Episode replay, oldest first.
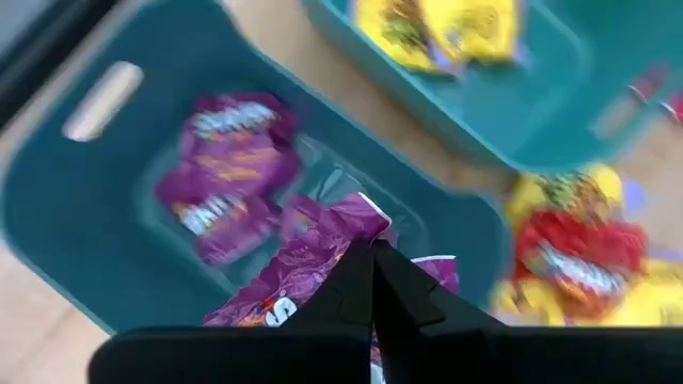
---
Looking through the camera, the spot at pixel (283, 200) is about 8.7 in away.
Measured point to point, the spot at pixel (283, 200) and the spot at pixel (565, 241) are 6.5 in apart.
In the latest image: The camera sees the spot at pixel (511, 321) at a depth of 8.6 in.
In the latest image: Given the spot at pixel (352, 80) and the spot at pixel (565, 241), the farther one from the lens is the spot at pixel (352, 80).
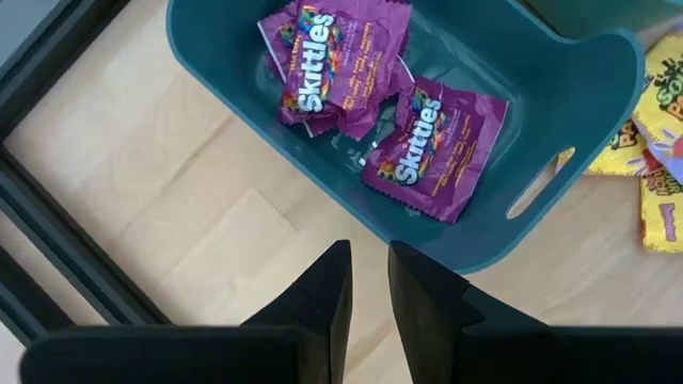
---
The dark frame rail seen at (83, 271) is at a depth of 9.0 in.
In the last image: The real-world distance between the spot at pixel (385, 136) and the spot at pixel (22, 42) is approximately 10.2 in.
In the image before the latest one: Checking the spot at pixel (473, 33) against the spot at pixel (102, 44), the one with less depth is the spot at pixel (102, 44).
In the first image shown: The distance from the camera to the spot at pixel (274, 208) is 8.5 in.
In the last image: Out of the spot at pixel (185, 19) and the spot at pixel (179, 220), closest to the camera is the spot at pixel (185, 19).
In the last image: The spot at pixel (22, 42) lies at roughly 9.3 in from the camera.
